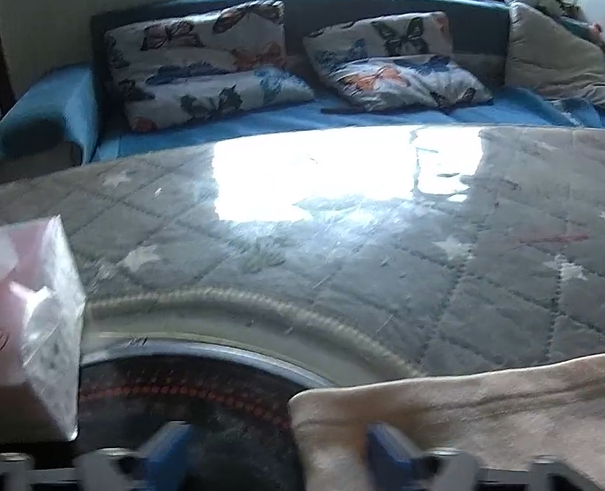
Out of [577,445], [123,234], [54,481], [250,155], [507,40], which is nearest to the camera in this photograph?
[54,481]

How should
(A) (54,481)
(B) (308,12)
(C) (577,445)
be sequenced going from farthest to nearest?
(B) (308,12) > (C) (577,445) > (A) (54,481)

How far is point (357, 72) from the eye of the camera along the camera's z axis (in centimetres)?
150.2

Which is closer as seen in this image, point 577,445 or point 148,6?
point 577,445

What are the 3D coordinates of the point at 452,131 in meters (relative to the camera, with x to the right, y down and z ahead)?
(0.140, -0.111, 0.414)

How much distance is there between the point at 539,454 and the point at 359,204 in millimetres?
191

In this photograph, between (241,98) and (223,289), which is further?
(241,98)

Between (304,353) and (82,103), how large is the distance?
118.0 centimetres

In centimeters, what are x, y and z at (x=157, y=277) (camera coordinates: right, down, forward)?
(-7.7, 1.6, 23.8)

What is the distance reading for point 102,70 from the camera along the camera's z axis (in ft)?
4.674

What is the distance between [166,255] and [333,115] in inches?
47.80

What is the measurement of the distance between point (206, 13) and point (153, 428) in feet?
5.333

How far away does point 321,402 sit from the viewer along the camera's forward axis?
16.2 cm

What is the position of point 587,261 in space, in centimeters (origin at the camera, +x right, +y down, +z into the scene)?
(18.0, 0.3, 25.4)

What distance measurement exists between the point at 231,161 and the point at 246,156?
14 millimetres

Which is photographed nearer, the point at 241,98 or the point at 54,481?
the point at 54,481

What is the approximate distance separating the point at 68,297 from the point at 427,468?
0.532ft

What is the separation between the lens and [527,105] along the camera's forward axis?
1.594 metres

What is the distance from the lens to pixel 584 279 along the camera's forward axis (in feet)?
0.784

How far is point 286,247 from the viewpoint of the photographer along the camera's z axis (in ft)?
0.849

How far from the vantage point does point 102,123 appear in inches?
52.86

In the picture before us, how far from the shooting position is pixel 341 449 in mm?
150

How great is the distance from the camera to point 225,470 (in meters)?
0.152
